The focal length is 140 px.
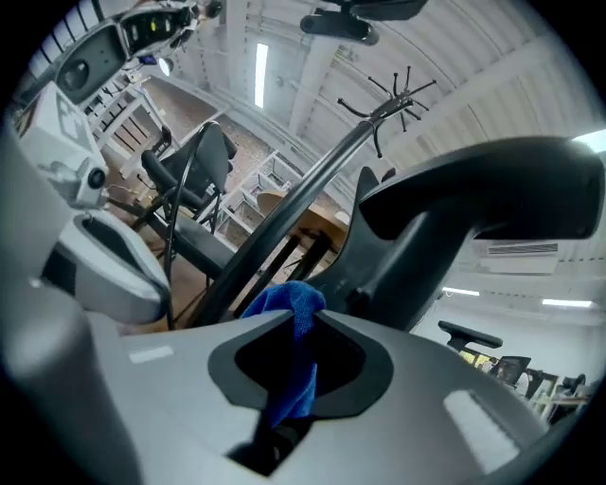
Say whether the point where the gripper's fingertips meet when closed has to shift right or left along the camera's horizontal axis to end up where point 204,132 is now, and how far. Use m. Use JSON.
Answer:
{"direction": "left", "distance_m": 0.305}

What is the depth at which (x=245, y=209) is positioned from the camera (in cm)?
224.3

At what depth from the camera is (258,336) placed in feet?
0.211

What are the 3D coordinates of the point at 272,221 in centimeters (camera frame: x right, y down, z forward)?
(-5.6, -3.4, 23.2)

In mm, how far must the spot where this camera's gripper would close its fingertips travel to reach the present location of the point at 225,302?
174

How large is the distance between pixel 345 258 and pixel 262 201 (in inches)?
19.37

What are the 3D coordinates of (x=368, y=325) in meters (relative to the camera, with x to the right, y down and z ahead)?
(0.038, 0.051, 0.075)

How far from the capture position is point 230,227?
213.3 cm

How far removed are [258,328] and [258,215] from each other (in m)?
2.420

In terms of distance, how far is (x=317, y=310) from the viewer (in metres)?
0.101

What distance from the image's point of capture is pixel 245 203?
224.1 cm

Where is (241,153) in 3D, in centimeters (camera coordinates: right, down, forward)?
(-116.9, -159.5, 223.6)

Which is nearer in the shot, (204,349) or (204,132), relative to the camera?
(204,349)

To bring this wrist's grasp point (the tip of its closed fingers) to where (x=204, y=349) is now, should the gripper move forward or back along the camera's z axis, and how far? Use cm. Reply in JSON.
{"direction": "back", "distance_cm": 6.2}

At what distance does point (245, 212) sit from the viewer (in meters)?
2.244

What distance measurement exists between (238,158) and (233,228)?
128.8 centimetres

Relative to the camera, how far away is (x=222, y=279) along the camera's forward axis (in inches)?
8.50

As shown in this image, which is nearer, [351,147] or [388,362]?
[388,362]

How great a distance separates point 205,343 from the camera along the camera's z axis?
0.158 ft

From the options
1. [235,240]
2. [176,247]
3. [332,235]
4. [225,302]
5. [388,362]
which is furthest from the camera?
[235,240]

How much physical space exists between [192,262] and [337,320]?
39.3 cm

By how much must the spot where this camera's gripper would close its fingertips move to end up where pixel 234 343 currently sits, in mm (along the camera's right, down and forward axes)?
(-26, -6, -53)

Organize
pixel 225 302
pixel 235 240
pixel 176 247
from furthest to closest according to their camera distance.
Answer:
pixel 235 240 → pixel 176 247 → pixel 225 302

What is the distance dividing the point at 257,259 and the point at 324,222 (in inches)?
10.19

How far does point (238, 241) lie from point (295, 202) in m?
2.212

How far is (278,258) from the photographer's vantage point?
0.878 metres
